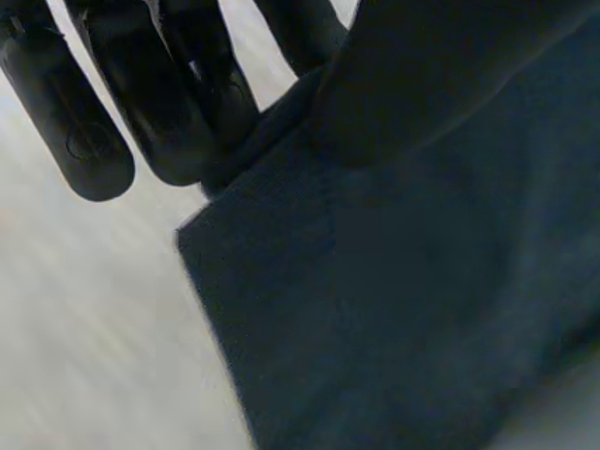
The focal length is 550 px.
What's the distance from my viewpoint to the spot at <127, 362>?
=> The spot at <127, 362> sits about 21.4 inches away.
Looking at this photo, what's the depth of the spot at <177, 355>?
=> 22.0 inches from the camera.
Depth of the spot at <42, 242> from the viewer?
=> Depth: 21.1 inches.
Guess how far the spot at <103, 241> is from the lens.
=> I'd estimate 21.7 inches.
